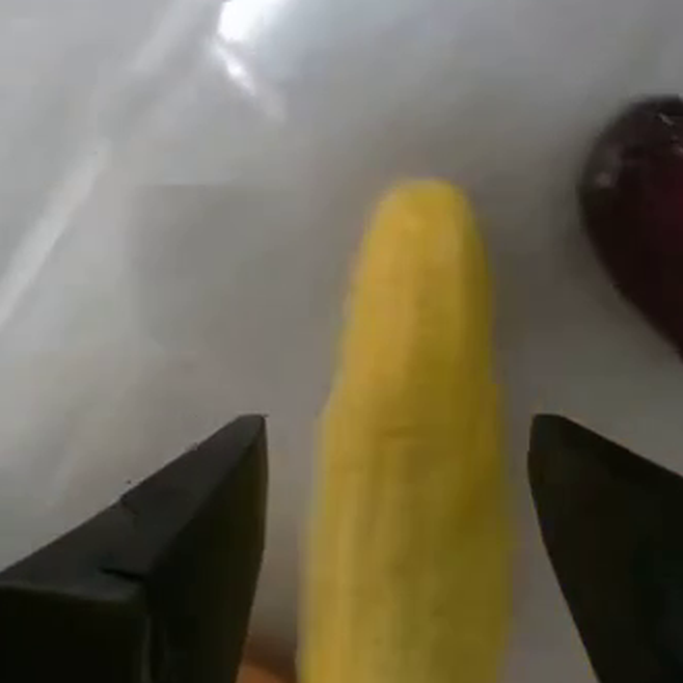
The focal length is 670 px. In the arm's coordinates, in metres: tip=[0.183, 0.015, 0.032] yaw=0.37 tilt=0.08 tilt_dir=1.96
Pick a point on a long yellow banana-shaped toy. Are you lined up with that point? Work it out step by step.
Long yellow banana-shaped toy: at (407, 430)
Going straight down, the gripper lands at: (394, 426)
Gap right in the picture: about 0.003 m
Gap up in the picture: about 0.000 m
Picture right, in the arm's axes = (cos(yaw), sin(yaw)) = (cos(0.37), sin(0.37)) = (0.932, 0.362)
Picture up, in the arm's axes = (-sin(yaw), cos(yaw)) = (-0.362, 0.932)
Move = gap right * picture right + gap up * picture up = 0.003 * (0.932, 0.362) + 0.000 * (-0.362, 0.932) = (0.003, 0.001) m
Target = tip + move = (0.183, 0.015) + (0.003, 0.001) = (0.186, 0.016) m
Length of the move = sqrt(0.003^2 + 0.001^2) = 0.003 m
Lined up (within 0.02 m)? 0.003 < 0.02, so yes
